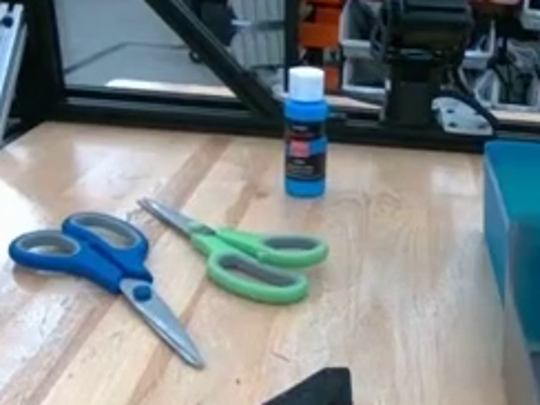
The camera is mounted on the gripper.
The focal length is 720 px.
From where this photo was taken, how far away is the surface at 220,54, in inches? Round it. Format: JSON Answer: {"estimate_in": 29}
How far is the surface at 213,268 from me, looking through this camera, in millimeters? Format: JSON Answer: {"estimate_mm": 472}
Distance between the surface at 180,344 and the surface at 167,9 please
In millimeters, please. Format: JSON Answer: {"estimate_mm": 416}
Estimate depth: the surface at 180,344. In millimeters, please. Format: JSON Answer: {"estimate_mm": 399}
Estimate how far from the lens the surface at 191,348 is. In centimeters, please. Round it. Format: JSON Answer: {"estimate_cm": 40}
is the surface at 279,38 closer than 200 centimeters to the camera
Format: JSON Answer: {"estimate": false}
